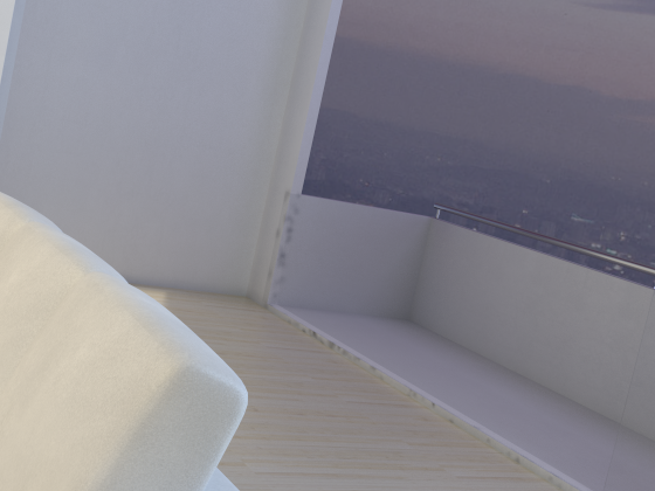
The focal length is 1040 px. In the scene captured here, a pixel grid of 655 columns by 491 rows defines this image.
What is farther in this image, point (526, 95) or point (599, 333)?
point (526, 95)

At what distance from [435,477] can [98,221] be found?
3.19m

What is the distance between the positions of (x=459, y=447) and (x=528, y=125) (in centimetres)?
547

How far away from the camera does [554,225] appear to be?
9.45m

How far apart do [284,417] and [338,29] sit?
6.36 m

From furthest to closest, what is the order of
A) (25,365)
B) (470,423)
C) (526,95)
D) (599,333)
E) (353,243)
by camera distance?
(526,95) → (353,243) → (599,333) → (470,423) → (25,365)

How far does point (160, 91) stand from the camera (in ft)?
21.2

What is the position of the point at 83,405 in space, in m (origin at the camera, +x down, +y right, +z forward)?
(0.28, -0.43, 1.81)

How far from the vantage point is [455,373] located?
5.89 metres

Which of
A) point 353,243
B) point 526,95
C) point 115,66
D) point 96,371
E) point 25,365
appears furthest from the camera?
point 526,95

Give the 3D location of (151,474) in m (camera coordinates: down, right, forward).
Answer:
(0.37, -0.29, 1.70)

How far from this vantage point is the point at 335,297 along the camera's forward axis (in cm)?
701

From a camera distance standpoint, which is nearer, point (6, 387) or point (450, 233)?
point (6, 387)

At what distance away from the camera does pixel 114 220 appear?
6507 millimetres

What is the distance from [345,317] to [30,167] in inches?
87.5

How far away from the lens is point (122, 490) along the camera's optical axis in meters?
1.69

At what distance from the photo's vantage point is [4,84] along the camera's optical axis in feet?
16.1

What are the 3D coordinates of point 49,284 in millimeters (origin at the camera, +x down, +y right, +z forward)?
(86, -612, 2287)

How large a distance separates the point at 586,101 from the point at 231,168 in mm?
3954

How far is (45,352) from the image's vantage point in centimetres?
206

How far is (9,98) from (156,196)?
1.09 m

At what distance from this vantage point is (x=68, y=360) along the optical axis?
1.95m

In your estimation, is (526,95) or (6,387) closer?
(6,387)
